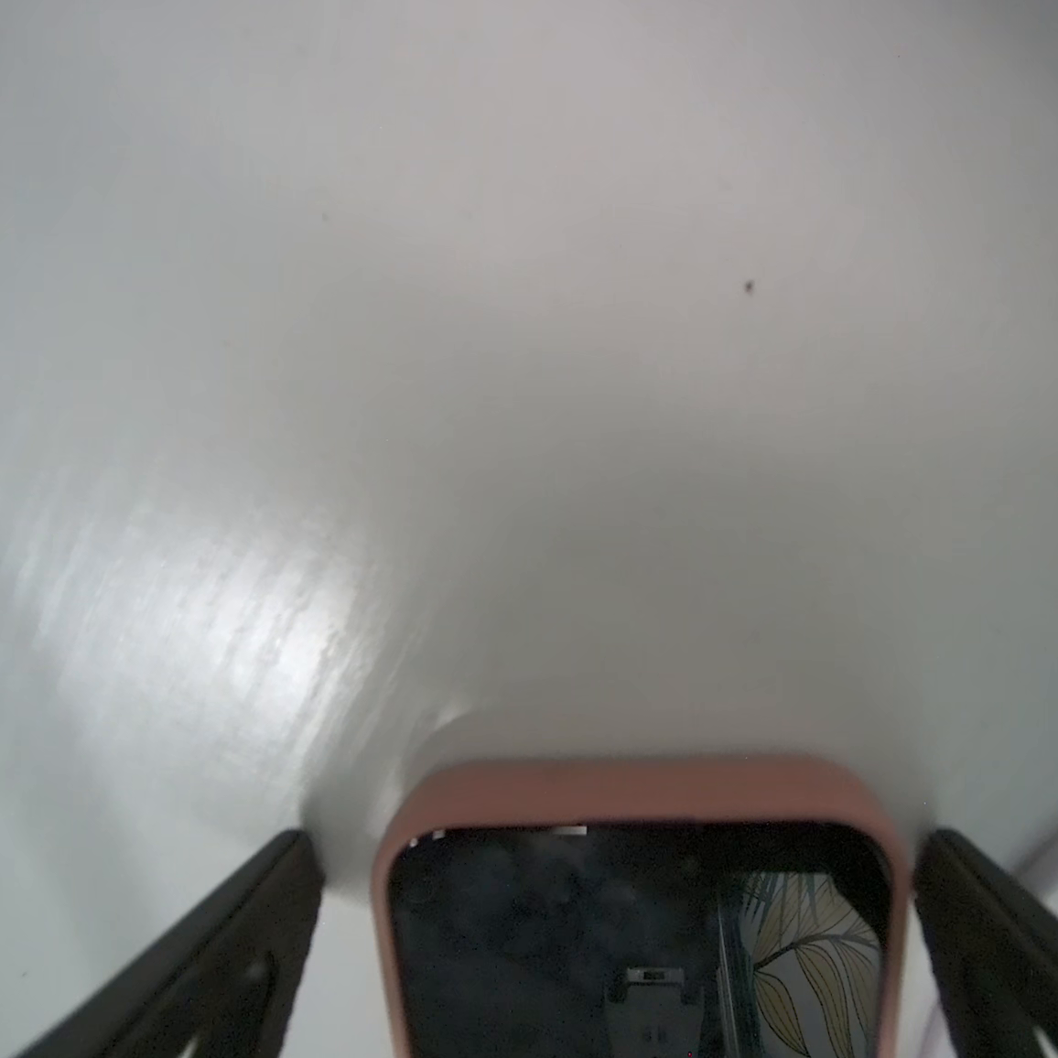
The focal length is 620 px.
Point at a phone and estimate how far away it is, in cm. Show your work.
Pixel: (620, 913)
Opposite edges: (375, 912), (904, 912)
Apparent span = 904 - 375 = 529 px
Real span ≈ 7.4 cm
Depth = focal length * real span / apparent span = 620 * 7.4 / 529 = 8.7 cm
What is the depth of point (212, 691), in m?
0.090
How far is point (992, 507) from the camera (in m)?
0.083
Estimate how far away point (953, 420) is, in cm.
8.0
